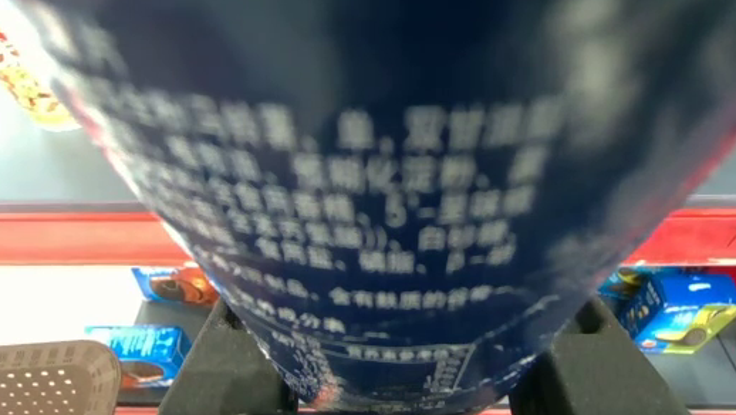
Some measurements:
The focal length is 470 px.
Operator: Estimate how far the surface at [76, 354] lies from the surface at [34, 354] in the physical scene.
[A] 2.8 cm [B] 4.6 cm [C] 7.4 cm [D] 12.0 cm
Robot: A
Operator: Figure out whether the surface at [34, 354] or the surface at [634, 391] is nearer the camera.
[A] the surface at [634, 391] [B] the surface at [34, 354]
Robot: A
Operator: Which is closer to the camera if you compare the surface at [706, 236] and the surface at [206, 412]?
[A] the surface at [706, 236] [B] the surface at [206, 412]
Robot: B
